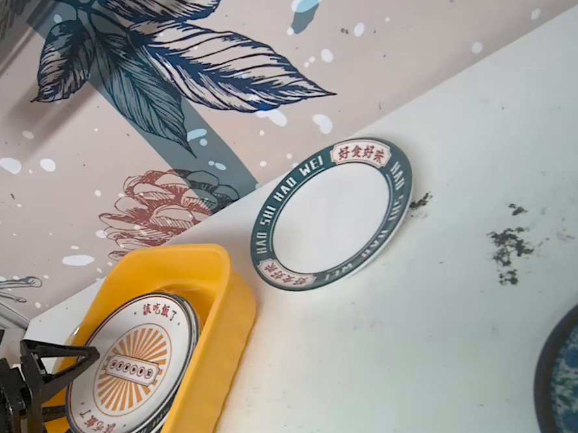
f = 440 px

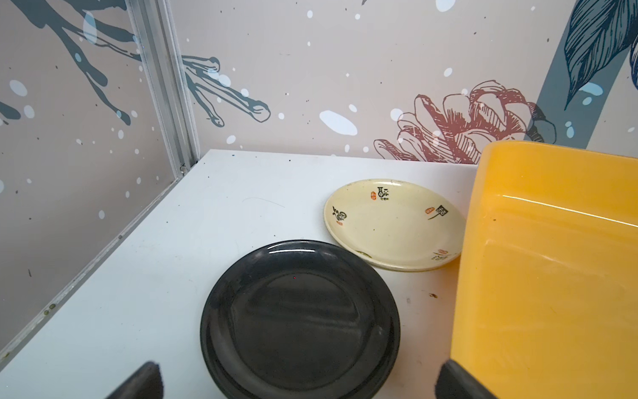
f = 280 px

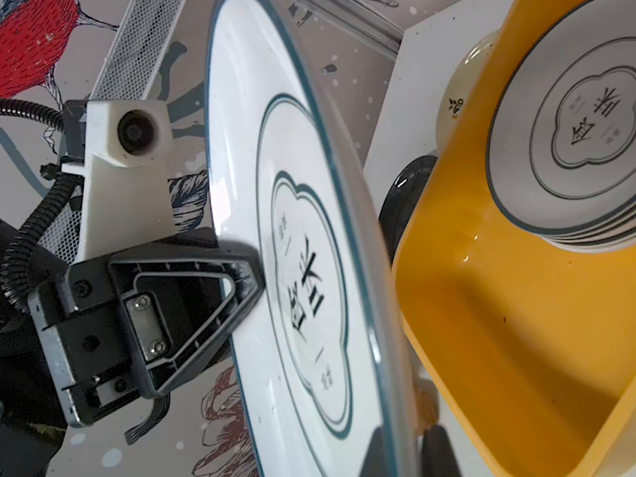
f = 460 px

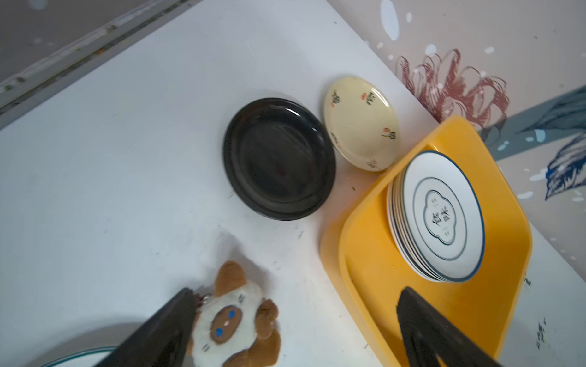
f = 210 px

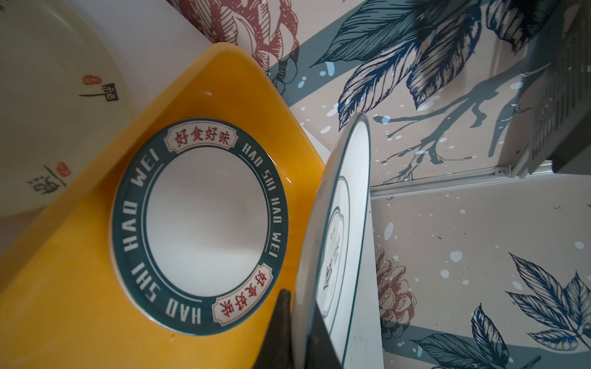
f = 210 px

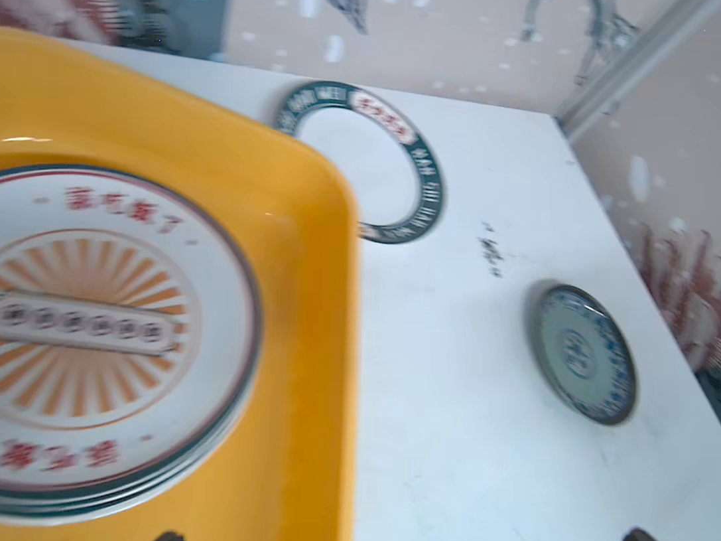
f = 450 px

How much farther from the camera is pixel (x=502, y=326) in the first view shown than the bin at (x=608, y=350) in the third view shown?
2.0 in
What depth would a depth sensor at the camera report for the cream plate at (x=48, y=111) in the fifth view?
5.6 in
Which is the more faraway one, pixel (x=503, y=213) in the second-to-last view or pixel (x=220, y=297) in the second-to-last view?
pixel (x=503, y=213) in the second-to-last view
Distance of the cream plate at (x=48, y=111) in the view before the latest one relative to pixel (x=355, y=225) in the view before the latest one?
9.3 in
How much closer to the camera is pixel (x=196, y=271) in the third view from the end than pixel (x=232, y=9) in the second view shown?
7.4 in
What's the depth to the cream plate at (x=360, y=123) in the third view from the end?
13.8 in
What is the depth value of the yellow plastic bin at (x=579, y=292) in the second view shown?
10.1 in
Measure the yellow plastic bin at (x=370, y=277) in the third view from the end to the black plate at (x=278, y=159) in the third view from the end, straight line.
7.7 in
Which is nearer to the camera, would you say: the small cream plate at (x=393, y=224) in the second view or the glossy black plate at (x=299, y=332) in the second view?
the glossy black plate
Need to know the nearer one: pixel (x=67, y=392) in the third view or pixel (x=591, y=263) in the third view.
pixel (x=67, y=392) in the third view
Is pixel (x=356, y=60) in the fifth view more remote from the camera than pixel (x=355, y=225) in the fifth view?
yes
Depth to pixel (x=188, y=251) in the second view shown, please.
11.5 in
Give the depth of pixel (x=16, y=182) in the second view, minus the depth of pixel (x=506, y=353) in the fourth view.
-4.9 in
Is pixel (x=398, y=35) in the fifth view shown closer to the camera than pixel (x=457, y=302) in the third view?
yes
